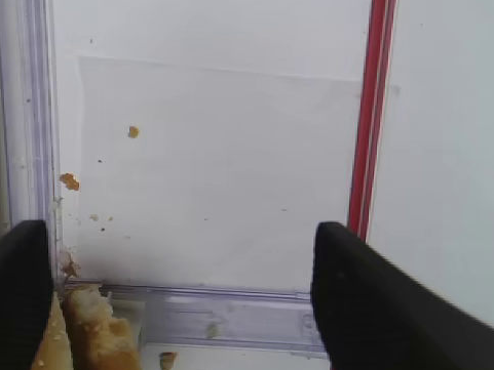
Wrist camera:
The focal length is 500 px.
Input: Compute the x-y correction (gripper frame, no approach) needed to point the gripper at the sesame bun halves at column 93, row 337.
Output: 3.7 centimeters left, 8.8 centimeters down
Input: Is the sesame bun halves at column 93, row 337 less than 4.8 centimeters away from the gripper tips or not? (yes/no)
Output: no
